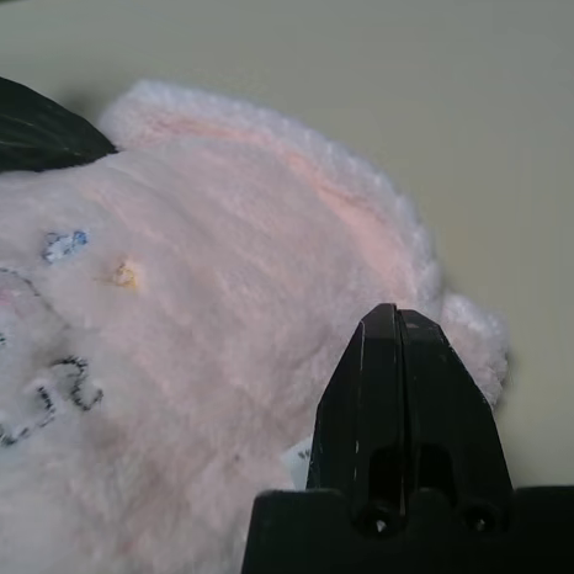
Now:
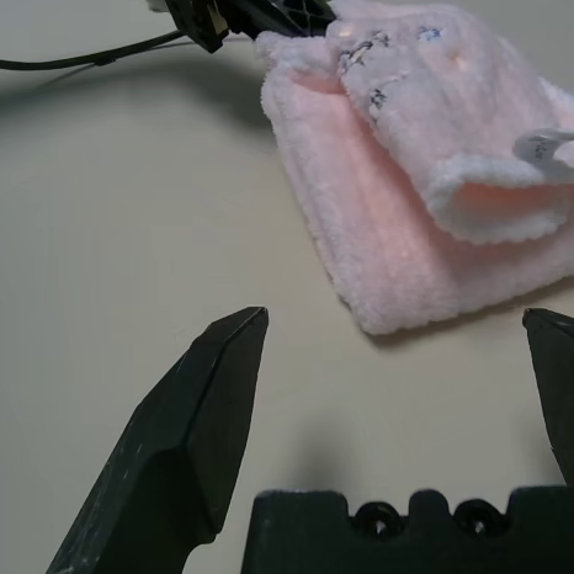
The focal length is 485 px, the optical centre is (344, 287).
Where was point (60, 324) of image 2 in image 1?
out of view
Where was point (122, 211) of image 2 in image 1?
out of view
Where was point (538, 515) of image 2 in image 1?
on the gripper
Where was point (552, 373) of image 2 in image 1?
on the gripper
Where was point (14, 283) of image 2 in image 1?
out of view
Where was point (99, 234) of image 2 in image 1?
out of view
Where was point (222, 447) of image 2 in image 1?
on the gripper
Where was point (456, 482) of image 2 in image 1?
out of view
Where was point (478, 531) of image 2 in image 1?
on the gripper
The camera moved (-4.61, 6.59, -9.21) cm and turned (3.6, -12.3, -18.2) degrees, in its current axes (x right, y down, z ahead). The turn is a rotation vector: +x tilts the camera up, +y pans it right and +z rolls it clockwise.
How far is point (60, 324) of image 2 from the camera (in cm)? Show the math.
Match in image 1: out of view, so can't triangulate
Depth ≈ 17.7 cm
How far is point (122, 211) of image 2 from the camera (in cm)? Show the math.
Match in image 1: out of view, so can't triangulate
Depth ≈ 22.2 cm
